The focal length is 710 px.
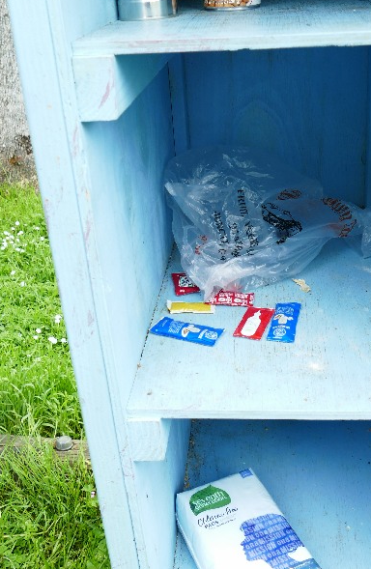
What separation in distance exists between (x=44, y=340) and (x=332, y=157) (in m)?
1.27

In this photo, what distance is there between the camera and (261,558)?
1.22 m

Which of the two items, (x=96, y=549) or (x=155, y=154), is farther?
(x=96, y=549)

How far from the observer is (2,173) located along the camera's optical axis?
3783mm

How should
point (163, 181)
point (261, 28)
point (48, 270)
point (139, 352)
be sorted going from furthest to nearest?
point (48, 270), point (163, 181), point (139, 352), point (261, 28)

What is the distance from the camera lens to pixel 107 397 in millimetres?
997

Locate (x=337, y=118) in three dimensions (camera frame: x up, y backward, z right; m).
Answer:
(0.36, -1.51, 0.33)

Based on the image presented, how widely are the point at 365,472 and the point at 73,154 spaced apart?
3.18ft

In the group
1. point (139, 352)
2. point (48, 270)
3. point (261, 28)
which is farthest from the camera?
point (48, 270)

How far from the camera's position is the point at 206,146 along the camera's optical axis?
60.8 inches

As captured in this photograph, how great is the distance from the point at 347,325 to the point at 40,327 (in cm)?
146

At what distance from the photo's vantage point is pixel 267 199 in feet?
4.90

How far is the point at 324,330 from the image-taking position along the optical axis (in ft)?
3.92

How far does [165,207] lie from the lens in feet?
4.80

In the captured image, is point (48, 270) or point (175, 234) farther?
point (48, 270)

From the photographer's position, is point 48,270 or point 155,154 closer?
point 155,154

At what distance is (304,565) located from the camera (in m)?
1.22

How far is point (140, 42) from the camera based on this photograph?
82 cm

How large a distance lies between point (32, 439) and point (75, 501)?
25cm

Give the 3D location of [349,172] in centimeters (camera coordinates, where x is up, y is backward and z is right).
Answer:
(25, -156, 37)

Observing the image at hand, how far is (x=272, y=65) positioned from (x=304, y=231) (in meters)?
0.37

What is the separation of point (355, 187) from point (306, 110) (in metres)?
0.21

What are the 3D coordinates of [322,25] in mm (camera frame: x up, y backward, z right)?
(319, -849, 168)
